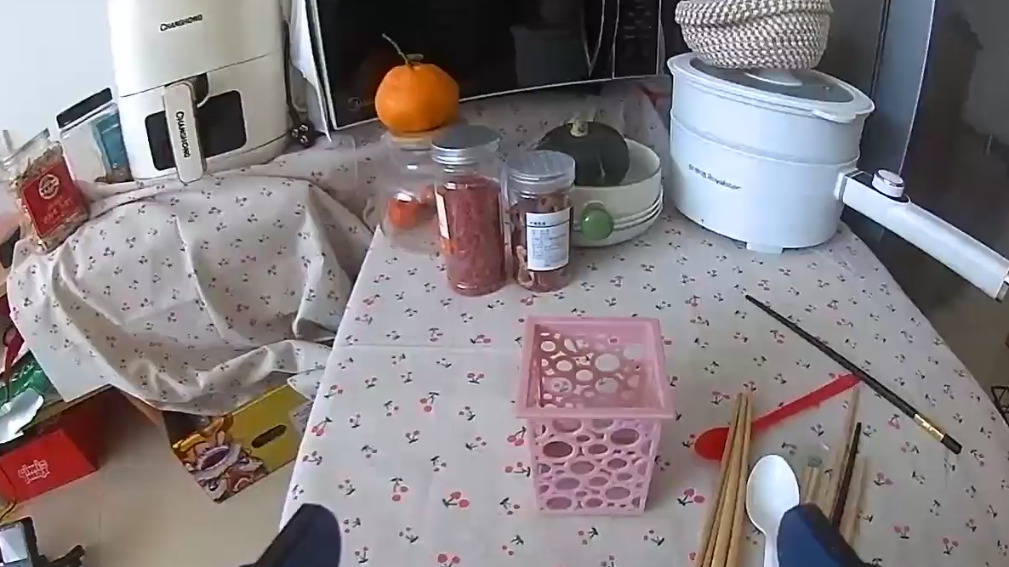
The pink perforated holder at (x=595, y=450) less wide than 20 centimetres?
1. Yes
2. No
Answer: 1
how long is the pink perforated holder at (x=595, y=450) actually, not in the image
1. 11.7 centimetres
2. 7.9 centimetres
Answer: 1
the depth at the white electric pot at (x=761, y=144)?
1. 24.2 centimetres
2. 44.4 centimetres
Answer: 2
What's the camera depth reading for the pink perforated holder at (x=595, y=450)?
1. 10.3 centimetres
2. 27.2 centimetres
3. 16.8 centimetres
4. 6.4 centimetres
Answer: 2
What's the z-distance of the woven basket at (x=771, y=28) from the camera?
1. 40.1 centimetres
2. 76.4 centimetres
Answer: 1
